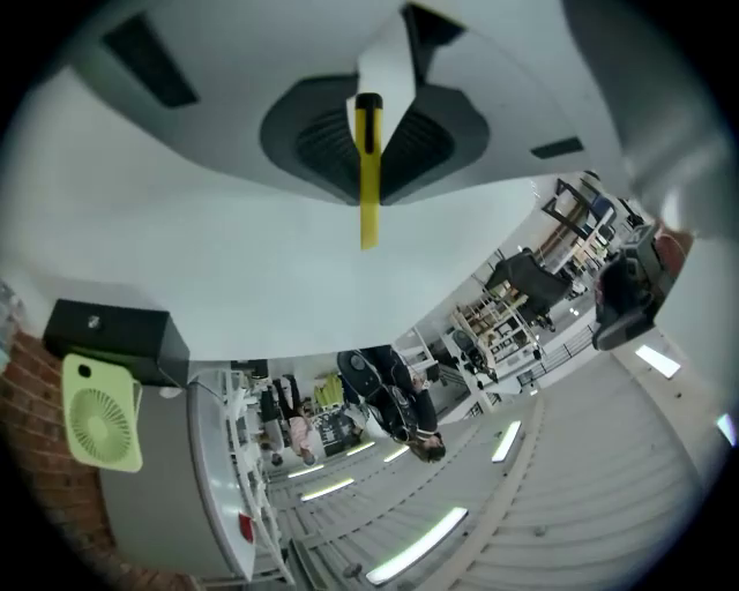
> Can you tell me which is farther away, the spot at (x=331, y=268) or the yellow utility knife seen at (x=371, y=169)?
spot at (x=331, y=268)
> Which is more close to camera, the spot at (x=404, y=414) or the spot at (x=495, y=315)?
spot at (x=404, y=414)
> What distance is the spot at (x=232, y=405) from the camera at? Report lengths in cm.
85.3
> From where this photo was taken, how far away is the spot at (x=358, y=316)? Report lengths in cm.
37.1
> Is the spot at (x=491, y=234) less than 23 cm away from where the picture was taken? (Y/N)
N
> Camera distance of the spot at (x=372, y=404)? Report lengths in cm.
127.1
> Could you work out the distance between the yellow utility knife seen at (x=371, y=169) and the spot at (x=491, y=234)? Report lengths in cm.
33.2
